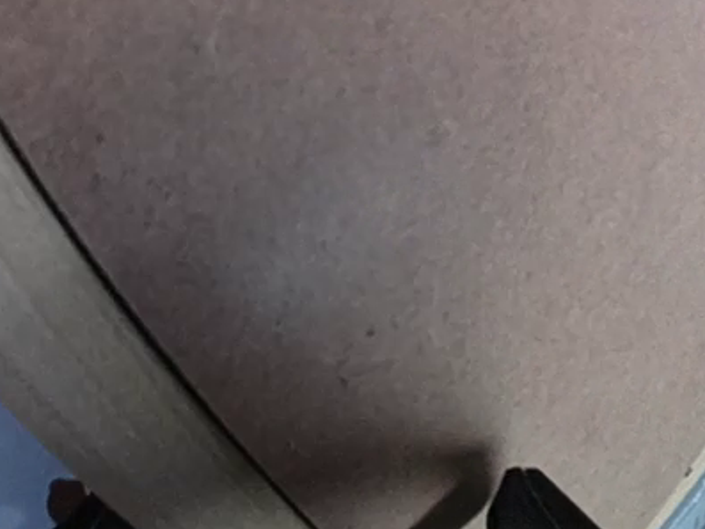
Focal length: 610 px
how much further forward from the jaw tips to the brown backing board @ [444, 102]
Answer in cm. Approximately 2.5 centimeters.
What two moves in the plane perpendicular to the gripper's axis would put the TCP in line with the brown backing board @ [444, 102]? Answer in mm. 18 millimeters to the right, then 61 millimeters up.
